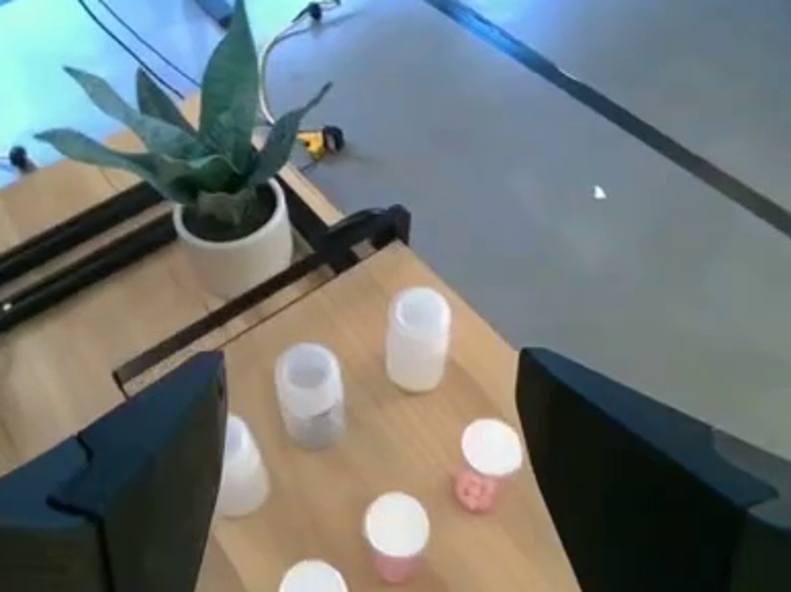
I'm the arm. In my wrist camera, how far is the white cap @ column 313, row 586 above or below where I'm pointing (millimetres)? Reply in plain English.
In the gripper's frame, the white cap @ column 313, row 586's up/down displacement from the approach line is 157 mm down.
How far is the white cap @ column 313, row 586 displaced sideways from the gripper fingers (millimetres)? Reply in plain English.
The side-to-side move that centers the gripper on the white cap @ column 313, row 586 is 13 mm to the left.
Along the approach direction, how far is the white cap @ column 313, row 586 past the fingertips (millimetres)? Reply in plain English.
Depth-wise, along the approach, the white cap @ column 313, row 586 lies in front of the fingers by 104 mm.
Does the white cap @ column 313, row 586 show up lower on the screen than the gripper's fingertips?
Yes.
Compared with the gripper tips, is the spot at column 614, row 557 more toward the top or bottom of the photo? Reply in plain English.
The spot at column 614, row 557 is closer to the bottom edge than the gripper tips.
